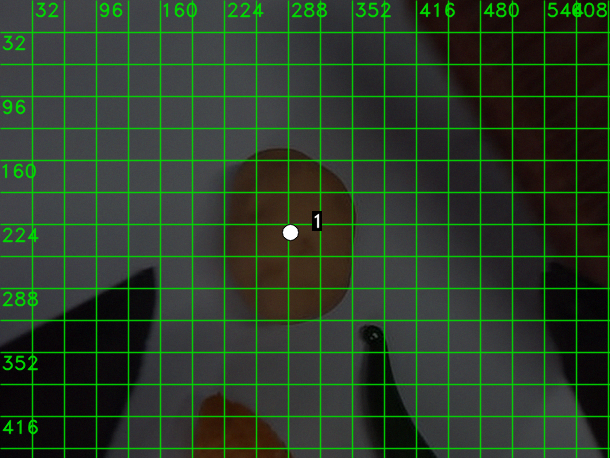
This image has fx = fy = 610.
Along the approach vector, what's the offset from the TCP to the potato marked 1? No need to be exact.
The fingertips would draw even with the potato marked 1 after a forward move of 14 centimetres.
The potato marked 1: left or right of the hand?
To line up with the potato marked 1, the gripper must shift left.
